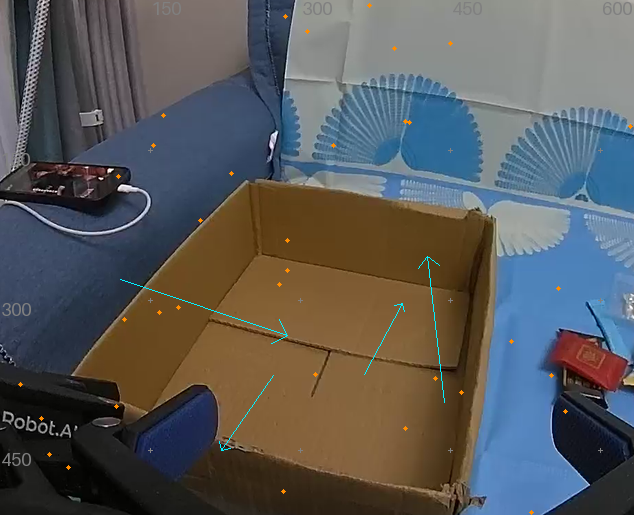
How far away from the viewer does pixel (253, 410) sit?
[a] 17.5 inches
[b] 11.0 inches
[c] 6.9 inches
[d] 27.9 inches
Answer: [a] 17.5 inches
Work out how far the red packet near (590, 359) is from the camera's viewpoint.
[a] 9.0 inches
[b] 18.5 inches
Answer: [b] 18.5 inches
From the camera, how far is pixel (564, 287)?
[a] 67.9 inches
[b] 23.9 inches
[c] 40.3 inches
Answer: [b] 23.9 inches
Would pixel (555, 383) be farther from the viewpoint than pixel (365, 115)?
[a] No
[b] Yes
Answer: [a] No
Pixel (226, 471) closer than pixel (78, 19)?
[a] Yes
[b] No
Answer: [a] Yes
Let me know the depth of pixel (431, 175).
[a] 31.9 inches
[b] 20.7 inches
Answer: [a] 31.9 inches
